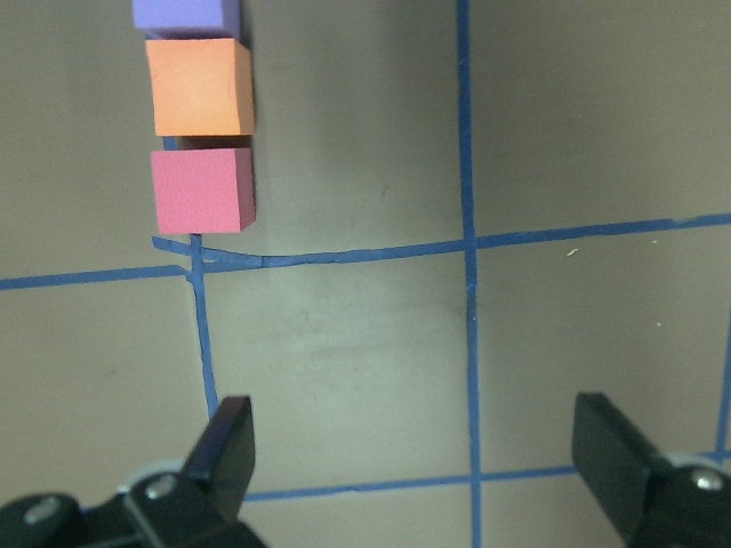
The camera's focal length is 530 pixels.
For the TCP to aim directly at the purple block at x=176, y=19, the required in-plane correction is 144 mm left and 159 mm up.
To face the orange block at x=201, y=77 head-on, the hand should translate 134 mm left and 126 mm up.
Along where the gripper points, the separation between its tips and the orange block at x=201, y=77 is 230 mm.
